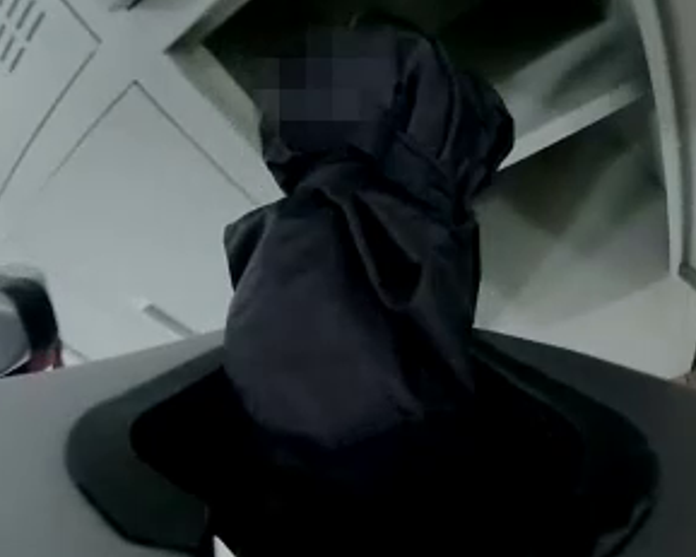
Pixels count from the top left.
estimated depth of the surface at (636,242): 34.8cm
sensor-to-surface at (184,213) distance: 26.7cm
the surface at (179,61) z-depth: 17.0cm
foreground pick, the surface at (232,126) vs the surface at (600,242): the surface at (232,126)
